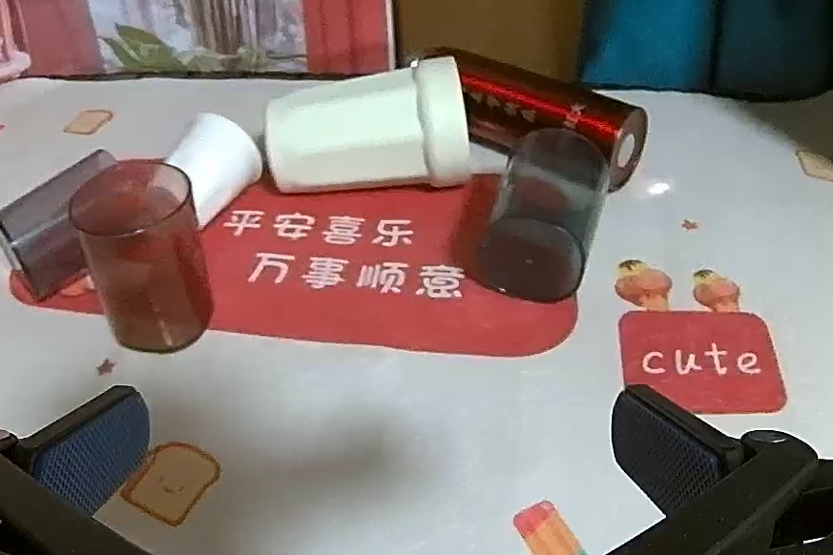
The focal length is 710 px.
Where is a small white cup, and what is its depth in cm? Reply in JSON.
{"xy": [220, 156], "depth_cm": 46.8}
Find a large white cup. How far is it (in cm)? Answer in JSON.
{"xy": [395, 127], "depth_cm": 45.8}
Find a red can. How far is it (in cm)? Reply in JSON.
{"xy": [511, 101], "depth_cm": 50.1}
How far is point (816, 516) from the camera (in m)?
0.076
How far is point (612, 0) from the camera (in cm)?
57.6
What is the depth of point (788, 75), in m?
0.569
